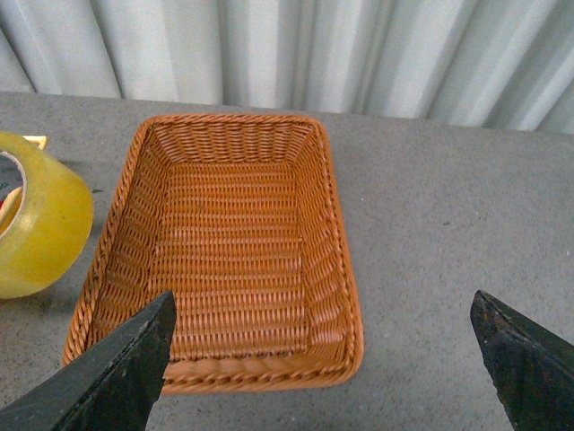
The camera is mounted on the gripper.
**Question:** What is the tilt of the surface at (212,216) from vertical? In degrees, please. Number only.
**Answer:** 88

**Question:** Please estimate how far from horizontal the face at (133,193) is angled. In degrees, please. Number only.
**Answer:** 68

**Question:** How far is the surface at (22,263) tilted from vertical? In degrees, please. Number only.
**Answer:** 9

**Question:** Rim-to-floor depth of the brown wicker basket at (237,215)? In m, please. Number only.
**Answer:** 0.056

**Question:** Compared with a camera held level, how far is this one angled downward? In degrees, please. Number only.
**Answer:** 50

